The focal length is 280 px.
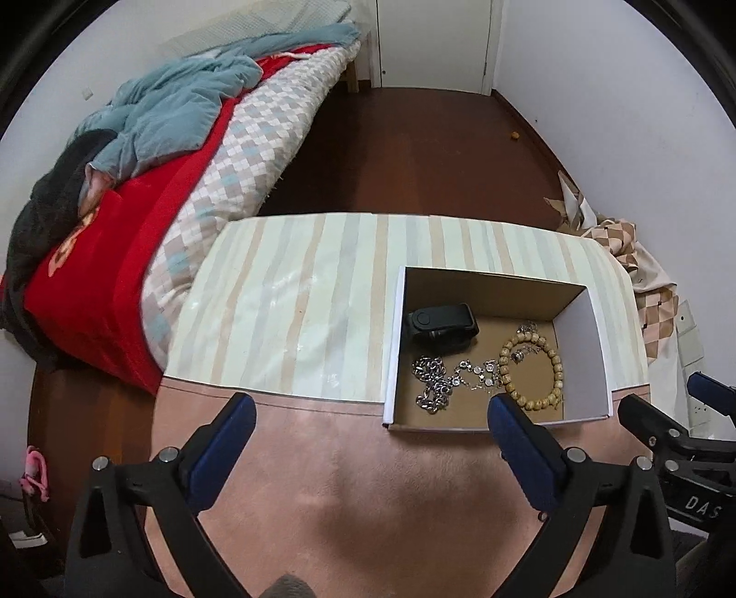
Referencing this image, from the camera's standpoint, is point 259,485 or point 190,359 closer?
point 259,485

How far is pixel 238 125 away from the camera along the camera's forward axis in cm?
44.7

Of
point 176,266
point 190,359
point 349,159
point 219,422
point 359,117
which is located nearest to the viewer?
point 219,422

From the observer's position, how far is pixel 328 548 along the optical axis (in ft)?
0.566

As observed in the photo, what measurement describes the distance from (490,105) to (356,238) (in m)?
1.967

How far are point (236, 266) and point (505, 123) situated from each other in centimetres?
179.1

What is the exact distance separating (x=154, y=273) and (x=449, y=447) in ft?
1.231

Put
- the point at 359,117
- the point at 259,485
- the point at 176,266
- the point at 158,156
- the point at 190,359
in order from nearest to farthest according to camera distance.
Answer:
1. the point at 259,485
2. the point at 190,359
3. the point at 176,266
4. the point at 158,156
5. the point at 359,117

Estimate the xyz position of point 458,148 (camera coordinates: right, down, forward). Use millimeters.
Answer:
(419, -776, 1130)

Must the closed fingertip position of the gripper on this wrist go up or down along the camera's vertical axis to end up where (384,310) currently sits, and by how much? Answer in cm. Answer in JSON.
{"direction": "up", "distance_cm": 3.7}

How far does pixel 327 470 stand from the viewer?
206 mm

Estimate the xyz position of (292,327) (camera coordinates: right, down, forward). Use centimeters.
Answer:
(-7.6, 1.4, 26.7)

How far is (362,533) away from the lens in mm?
179

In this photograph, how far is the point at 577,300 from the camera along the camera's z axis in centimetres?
20.9

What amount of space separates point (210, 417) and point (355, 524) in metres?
0.165

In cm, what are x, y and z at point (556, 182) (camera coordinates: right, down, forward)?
(88.9, -62.0, 102.5)

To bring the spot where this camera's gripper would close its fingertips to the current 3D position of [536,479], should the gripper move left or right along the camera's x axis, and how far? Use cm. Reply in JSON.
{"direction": "right", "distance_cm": 5.1}

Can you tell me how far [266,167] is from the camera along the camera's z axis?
0.426 m

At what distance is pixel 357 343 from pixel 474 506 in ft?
0.596

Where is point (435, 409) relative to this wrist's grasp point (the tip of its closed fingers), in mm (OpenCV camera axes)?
(56, 47, 94)

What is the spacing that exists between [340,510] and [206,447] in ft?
0.567

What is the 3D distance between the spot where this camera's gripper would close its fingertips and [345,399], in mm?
113

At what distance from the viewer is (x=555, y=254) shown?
0.294 metres

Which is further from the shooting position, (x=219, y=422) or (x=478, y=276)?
(x=478, y=276)

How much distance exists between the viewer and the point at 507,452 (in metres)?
0.086

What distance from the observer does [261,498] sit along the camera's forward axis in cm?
19.3

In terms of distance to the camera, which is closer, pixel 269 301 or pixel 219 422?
pixel 219 422
